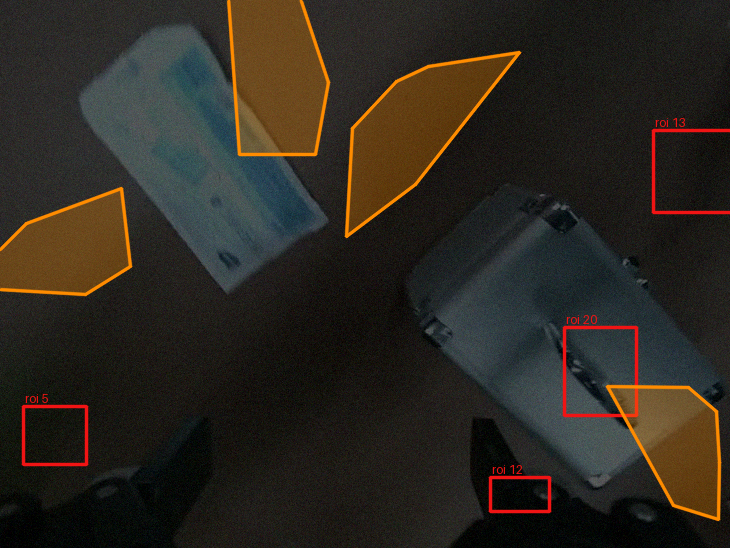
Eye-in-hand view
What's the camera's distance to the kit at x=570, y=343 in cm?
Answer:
37.1 centimetres
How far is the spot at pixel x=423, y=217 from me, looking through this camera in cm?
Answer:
49.1 centimetres
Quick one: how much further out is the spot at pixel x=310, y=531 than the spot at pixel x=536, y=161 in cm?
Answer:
14.2 centimetres
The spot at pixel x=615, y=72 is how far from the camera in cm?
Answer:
45.2 centimetres
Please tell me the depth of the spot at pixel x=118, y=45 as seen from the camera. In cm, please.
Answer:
43.1 centimetres
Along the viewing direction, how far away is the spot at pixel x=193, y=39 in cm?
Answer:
42.1 centimetres
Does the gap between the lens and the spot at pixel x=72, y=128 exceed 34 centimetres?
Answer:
yes
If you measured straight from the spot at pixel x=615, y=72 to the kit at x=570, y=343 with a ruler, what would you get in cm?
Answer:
29.2 centimetres
